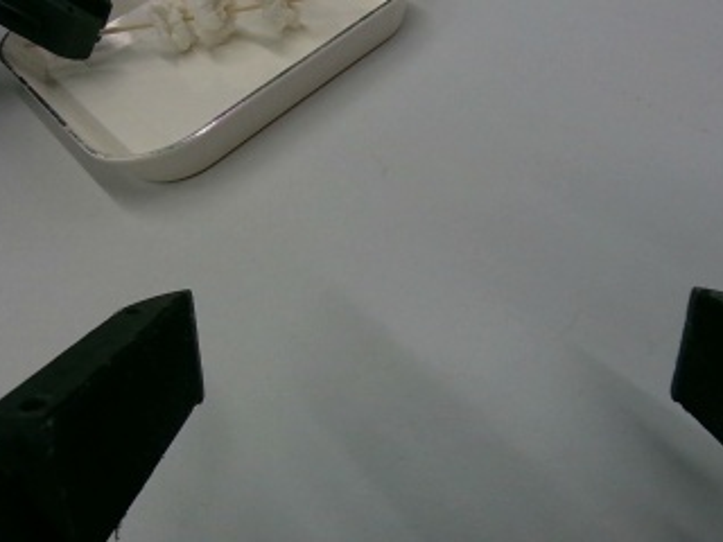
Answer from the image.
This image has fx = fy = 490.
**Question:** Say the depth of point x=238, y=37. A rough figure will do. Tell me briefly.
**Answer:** Point x=238, y=37 sits about 0.22 m away.

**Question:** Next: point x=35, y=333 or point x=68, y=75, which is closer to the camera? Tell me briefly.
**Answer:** It's point x=35, y=333.

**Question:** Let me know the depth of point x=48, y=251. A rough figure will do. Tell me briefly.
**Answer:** Close to 0.17 m.

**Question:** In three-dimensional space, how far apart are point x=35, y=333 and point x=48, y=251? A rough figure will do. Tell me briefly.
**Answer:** Best guess: 0.03 m.

